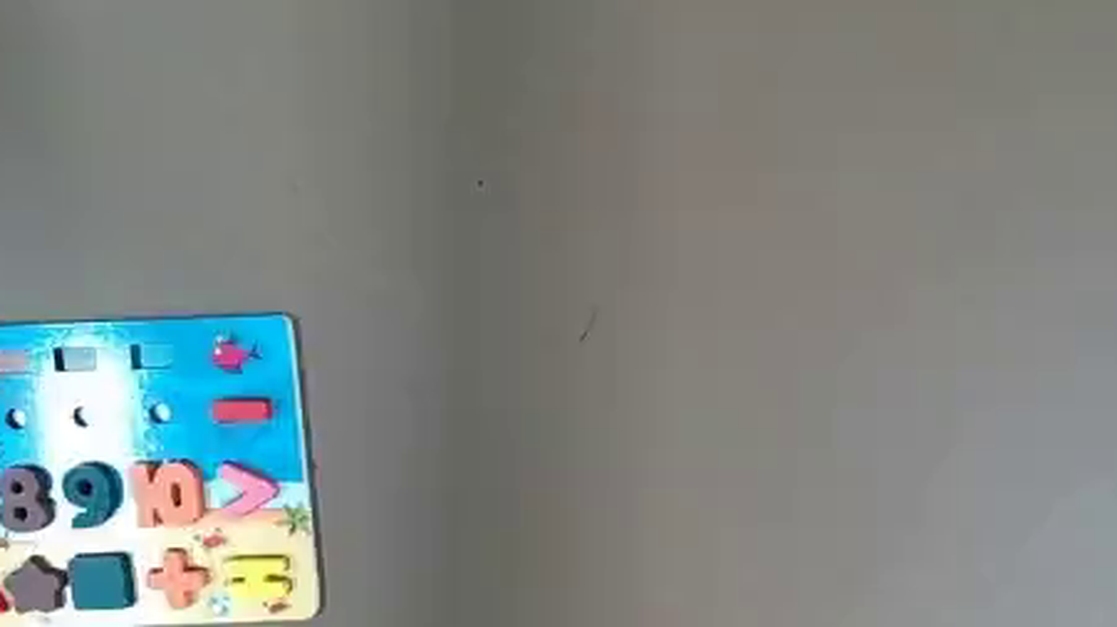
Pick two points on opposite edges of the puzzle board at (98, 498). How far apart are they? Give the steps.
True size: about 17.9 cm
Endpoints: (93, 323), (103, 625)
Size in pixels = sqrt((103 - 93)^2 + (625 - 323)^2) = 302 px
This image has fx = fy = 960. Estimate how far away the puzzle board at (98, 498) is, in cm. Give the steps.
Depth = focal length * true size / size in pixels = 960 * 17.9 / 302 = 56.9 cm
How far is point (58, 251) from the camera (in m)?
0.539
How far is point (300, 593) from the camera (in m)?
0.565
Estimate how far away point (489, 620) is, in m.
0.568
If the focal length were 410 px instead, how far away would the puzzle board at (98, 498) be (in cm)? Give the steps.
Depth = focal length * true size / size in pixels = 410 * 17.9 / 302 = 24.3 cm
